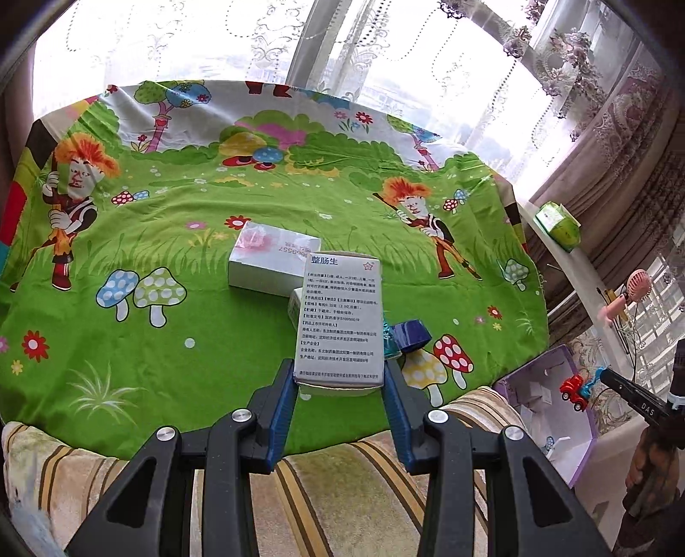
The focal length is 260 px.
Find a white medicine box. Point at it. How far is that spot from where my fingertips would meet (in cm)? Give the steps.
Where the fingertips would meet: at (337, 365), depth ≈ 13.1 cm
White medicine box: at (341, 317), depth ≈ 11.6 cm
Ahead = object depth - fingertip depth = 11.6 - 13.1 = -1.5 cm
Right of the fingertips ≈ 0.2 cm
Down from the fingertips ≈ -2.5 cm
Distance = sqrt(ahead^2 + right^2 + down^2) = sqrt((-1.5)^2 + 0.2^2 + (-2.5)^2) = 2.9 cm
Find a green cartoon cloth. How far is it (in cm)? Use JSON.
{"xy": [171, 214], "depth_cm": 28.4}
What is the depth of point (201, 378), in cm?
19.1
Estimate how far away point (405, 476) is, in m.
0.14
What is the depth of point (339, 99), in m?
0.49
